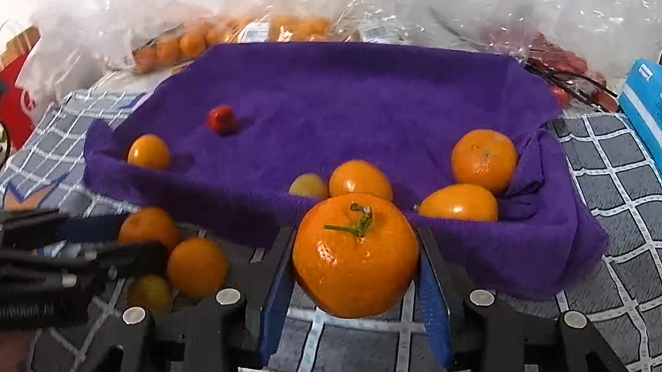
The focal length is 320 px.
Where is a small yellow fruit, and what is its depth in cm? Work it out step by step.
Position in the image: (309, 184)
Endpoints: (293, 182), (328, 189)
Span in pixels = √((328 − 293)² + (189 − 182)²) = 36 px
Physical span ≈ 2.1 cm
Distance from the camera = focal length × physical span ÷ span in pixels = 320 × 2.1 ÷ 36 = 18.7 cm
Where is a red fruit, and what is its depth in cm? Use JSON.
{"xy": [222, 121], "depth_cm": 24.7}
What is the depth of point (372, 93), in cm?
29.2
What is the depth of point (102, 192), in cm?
20.2
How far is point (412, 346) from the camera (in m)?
0.13
